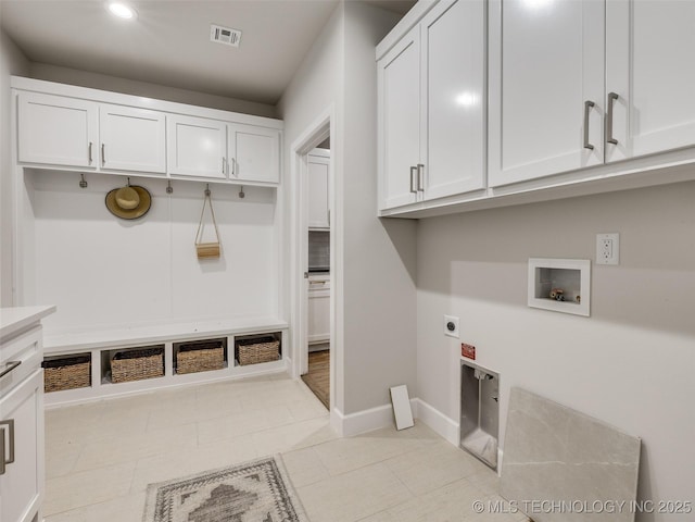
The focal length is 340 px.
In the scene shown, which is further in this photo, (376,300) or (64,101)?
(64,101)

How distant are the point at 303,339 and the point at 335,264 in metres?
1.19

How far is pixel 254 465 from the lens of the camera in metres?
1.87

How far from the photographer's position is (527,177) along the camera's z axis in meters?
1.27

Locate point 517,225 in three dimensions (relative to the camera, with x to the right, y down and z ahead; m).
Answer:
(0.84, -0.18, 1.71)

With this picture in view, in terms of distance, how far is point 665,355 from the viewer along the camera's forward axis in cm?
118

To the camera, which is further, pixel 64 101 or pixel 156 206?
pixel 156 206

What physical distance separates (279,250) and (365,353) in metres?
1.66

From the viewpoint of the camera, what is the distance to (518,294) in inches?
66.9

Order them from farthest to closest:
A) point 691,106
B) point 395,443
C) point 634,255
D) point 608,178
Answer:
point 395,443 > point 634,255 > point 608,178 > point 691,106

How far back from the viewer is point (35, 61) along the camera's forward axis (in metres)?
2.83

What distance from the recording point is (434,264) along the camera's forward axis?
2.23 m

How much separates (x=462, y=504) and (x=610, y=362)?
0.91m

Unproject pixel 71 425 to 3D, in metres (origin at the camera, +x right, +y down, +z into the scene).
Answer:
(-1.86, 1.11, 2.31)

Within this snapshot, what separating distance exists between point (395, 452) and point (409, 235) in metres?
1.34

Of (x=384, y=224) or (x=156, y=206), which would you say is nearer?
(x=384, y=224)

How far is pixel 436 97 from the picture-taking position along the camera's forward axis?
171 centimetres

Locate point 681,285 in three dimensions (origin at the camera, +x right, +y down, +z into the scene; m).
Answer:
(1.12, 0.08, 1.15)

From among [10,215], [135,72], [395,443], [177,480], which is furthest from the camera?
[135,72]

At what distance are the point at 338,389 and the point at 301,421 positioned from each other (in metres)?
0.40

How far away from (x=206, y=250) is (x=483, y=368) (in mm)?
2640

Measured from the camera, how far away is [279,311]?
3.57 m

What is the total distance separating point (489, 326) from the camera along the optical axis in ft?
6.10
